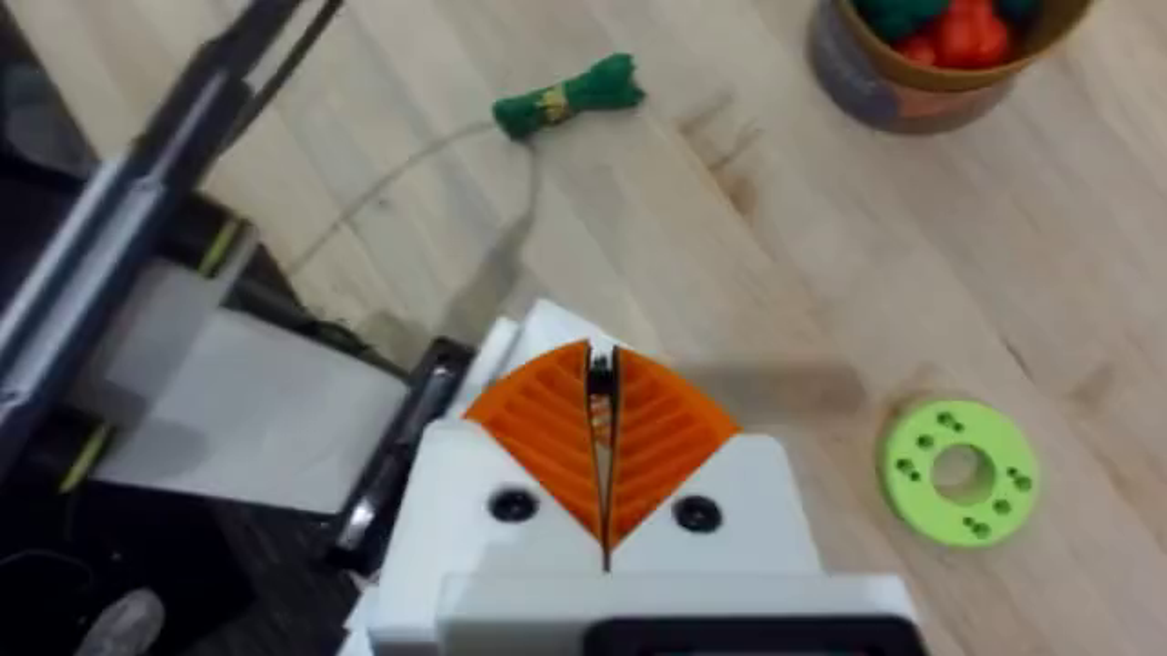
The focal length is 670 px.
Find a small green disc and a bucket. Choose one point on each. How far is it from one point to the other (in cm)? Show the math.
Small green disc: pixel (967, 516), depth ~ 41.1 cm
Bucket: pixel (905, 97), depth ~ 38.5 cm
Offset across the image ~ 25.6 cm
Depth offset = 41.1 - 38.5 = 2.6 cm
Total distance = sqrt(offset across the image**2 + depth offset**2) = sqrt(25.6**2 + 2.6**2) = 25.7 cm
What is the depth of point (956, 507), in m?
0.41
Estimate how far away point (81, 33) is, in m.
0.50
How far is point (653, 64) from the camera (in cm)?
45.9
